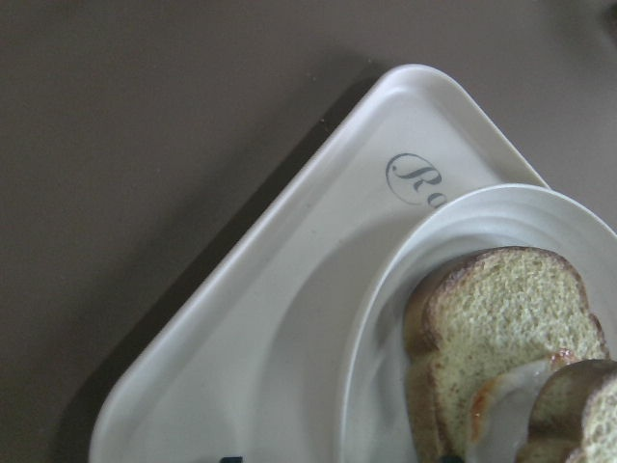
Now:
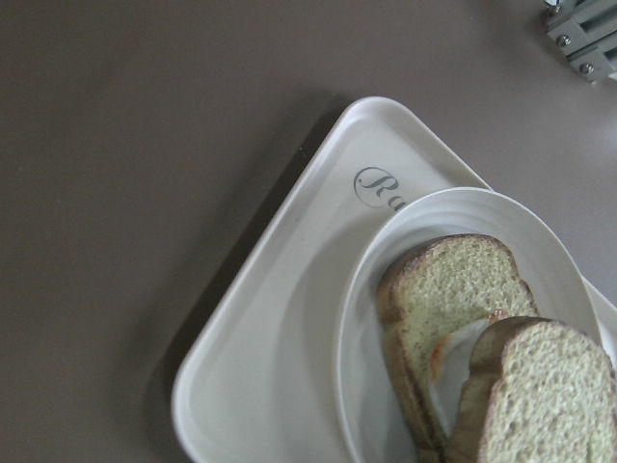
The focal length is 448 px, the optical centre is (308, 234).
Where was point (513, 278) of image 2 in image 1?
[581, 310]
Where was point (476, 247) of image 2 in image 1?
[538, 265]
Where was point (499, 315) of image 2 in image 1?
[566, 357]
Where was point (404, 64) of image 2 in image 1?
[456, 37]
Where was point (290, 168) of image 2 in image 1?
[306, 140]
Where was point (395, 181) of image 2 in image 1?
[438, 175]
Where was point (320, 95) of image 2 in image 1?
[351, 59]
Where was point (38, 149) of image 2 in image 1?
out of view
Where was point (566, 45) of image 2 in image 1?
out of view
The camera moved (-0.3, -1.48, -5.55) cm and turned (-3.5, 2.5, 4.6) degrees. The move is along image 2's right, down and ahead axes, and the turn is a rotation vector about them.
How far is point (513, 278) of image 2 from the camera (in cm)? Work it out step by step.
In image 1: (581, 310)
Lens distortion: small
Corrected for the turn = (581, 310) rotated by (3.5, -2.5, -4.6) degrees = (557, 260)
Disparity in x = 557 - 513 = 44 px
Pixels from centre = 557 - 308 = 249 px
Depth = (focal length * move right - pixels from centre * move ahead) / disparity = (448 * (-0.3) - 249 * (-5.55)) / 44 = (-134.4 - (-1381.95)) / 44 = 1247.55 / 44 = 28.4 cm
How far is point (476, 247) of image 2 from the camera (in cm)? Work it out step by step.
In image 1: (538, 265)
Lens distortion: small
Corrected for the turn = (538, 265) rotated by (3.5, -2.5, -4.6) degrees = (514, 220)
Disparity in x = 514 - 476 = 38 px
Pixels from centre = 514 - 308 = 206 px
Depth = (focal length * move right - pixels from centre * move ahead) / disparity = (448 * (-0.3) - 206 * (-5.55)) / 38 = (-134.4 - (-1143.3)) / 38 = 1008.9 / 38 = 26.6 cm
